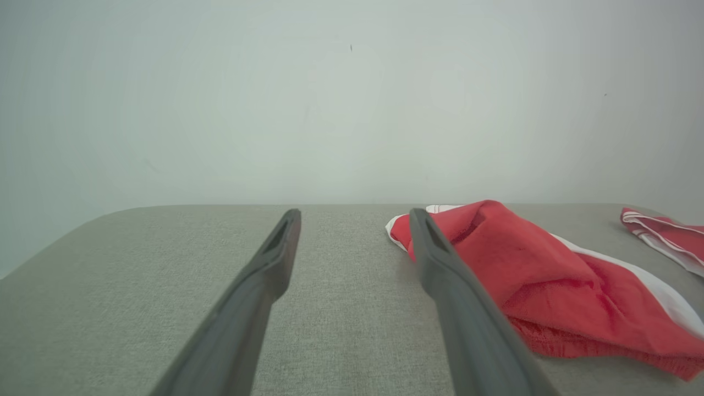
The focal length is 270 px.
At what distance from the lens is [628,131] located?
23.60 inches

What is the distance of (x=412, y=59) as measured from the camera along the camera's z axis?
19.49 inches

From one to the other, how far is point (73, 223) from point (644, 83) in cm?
129.8

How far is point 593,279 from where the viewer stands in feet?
0.678

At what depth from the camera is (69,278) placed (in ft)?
0.889

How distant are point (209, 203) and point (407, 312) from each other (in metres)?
0.494

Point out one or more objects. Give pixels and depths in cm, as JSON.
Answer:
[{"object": "garment", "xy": [550, 275], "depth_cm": 19.3}]

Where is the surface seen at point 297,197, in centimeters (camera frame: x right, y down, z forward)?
(-11.7, -2.8, 58.6)

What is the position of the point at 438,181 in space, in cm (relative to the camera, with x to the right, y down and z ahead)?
(19.8, -6.5, 60.6)

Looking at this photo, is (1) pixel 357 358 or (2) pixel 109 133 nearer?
(1) pixel 357 358

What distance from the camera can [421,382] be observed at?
7.47 inches

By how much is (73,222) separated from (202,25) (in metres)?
0.504

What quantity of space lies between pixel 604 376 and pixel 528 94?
0.535m

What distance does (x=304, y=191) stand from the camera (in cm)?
58.2

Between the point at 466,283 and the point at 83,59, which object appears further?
the point at 83,59

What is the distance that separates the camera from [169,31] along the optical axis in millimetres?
438

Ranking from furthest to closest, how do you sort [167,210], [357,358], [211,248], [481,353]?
[167,210], [211,248], [357,358], [481,353]

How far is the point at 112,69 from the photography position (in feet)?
1.475
